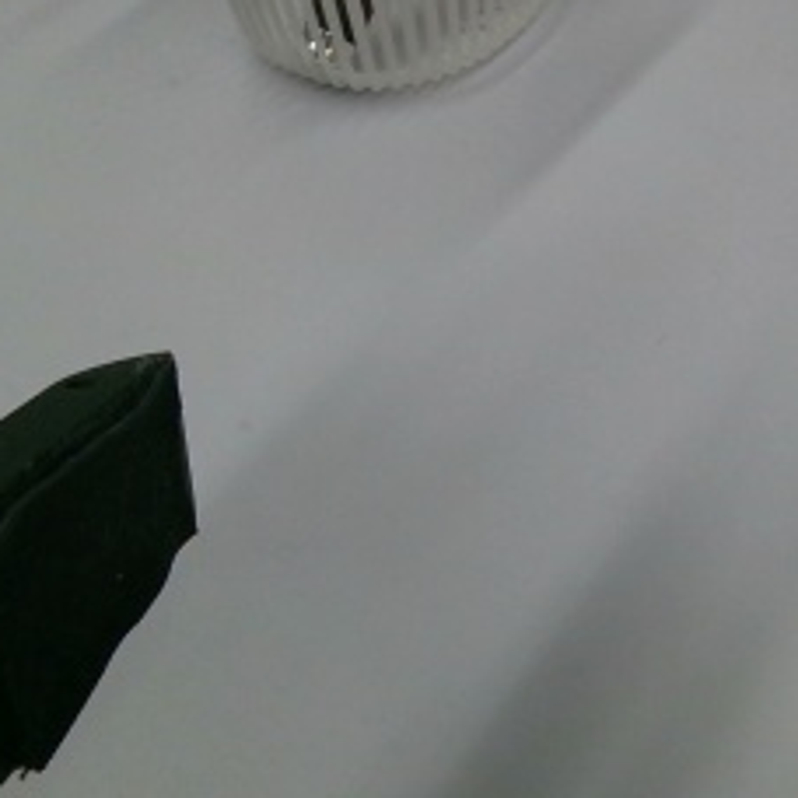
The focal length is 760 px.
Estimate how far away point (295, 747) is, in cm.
15.3
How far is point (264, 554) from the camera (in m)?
0.174
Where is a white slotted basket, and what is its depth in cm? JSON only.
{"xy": [369, 22], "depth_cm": 22.2}
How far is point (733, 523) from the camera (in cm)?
17.4
